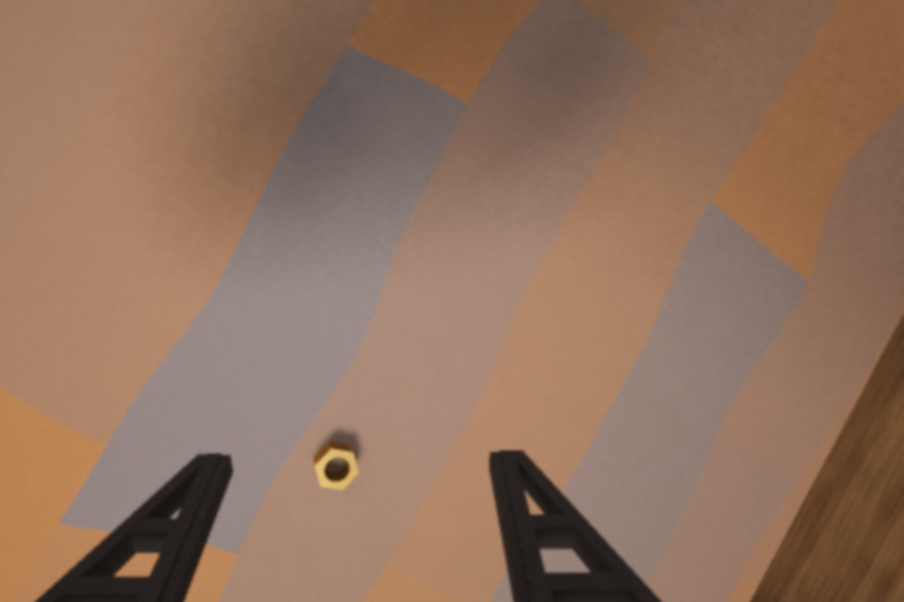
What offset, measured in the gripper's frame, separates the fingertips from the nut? 0.01 meters left, 0.06 meters down, 0.06 meters forward.
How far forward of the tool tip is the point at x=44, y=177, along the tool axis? 0.07 meters.
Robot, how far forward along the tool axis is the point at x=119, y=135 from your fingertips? 0.08 meters.
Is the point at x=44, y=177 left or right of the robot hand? Left.
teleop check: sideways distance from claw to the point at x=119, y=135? 0.07 meters left.
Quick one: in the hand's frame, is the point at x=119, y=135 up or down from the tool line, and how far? 0.05 meters up.
